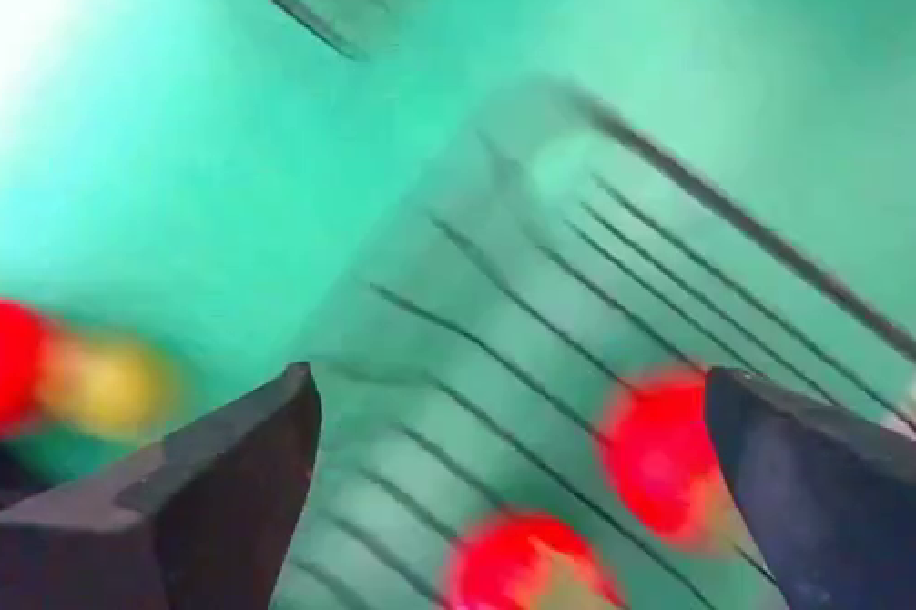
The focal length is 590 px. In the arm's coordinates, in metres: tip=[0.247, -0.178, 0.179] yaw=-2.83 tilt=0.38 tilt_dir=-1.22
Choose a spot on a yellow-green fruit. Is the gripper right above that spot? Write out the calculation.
Yellow-green fruit: at (111, 385)
Where the gripper would land: (490, 339)
Error right in the picture ≈ -0.177 m
Error up in the picture ≈ -0.019 m
Picture right, in the arm's axes = (cos(yaw), sin(yaw)) = (cos(-2.83), sin(-2.83)) = (-0.952, -0.307)
Picture up, in the arm's axes = (-sin(yaw), cos(yaw)) = (0.307, -0.952)
Move = error right · picture right + error up · picture up = -0.177 · (-0.952, -0.307) + (-0.019) · (0.307, -0.952) = (0.163, 0.072) m
Target = tip + move = (0.247, -0.178) + (0.163, 0.072) = (0.410, -0.106) m
Length of the move = √(0.163² + 0.072²) = 0.178 m
Lined up (within 0.02 m)? 0.178 ≥ 0.02, so no
